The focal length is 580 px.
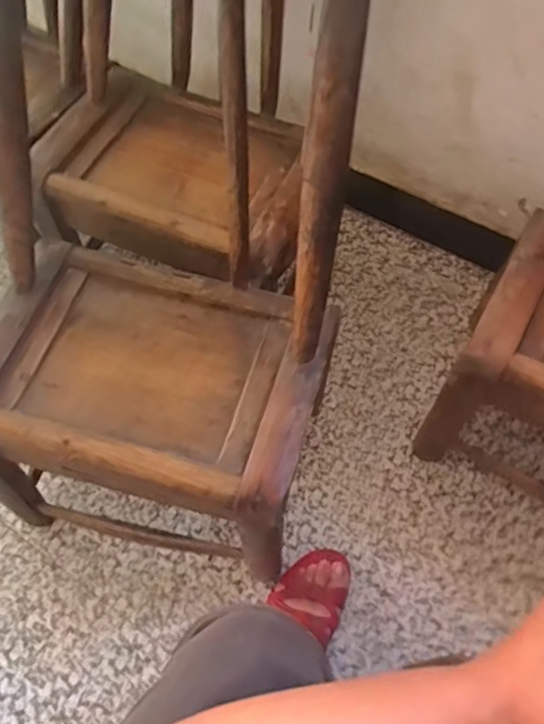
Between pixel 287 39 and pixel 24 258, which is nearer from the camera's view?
pixel 24 258

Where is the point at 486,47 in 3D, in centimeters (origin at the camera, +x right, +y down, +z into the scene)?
(29.2, -42.8, 74.9)

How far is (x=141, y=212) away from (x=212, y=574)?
0.511 meters

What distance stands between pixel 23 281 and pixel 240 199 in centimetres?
27.8

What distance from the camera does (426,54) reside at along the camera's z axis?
820 mm

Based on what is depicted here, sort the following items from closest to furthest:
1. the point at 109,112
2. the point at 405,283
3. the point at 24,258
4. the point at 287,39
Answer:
1. the point at 24,258
2. the point at 287,39
3. the point at 109,112
4. the point at 405,283

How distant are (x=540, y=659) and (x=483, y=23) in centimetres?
74.9

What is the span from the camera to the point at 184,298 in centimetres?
69.2

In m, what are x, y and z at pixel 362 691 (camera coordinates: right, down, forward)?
(0.049, 0.177, 0.325)

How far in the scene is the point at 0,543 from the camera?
87.5cm

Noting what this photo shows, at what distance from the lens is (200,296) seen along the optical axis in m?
0.693

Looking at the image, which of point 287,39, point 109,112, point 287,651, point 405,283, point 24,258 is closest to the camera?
point 287,651

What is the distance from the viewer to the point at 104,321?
707 millimetres

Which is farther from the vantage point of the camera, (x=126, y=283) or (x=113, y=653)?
(x=113, y=653)

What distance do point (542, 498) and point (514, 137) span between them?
1.762ft

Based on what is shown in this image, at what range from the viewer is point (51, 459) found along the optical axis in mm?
643

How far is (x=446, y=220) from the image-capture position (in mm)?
1051

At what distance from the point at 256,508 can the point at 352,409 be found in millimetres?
397

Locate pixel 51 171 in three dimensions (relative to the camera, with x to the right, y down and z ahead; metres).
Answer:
(-0.298, -0.258, 0.779)

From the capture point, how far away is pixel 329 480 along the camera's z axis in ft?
2.916

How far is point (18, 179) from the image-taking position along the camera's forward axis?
1.982 feet

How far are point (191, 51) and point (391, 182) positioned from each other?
0.410 meters
